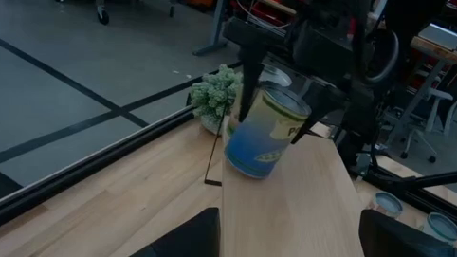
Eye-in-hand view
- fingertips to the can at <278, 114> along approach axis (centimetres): 25
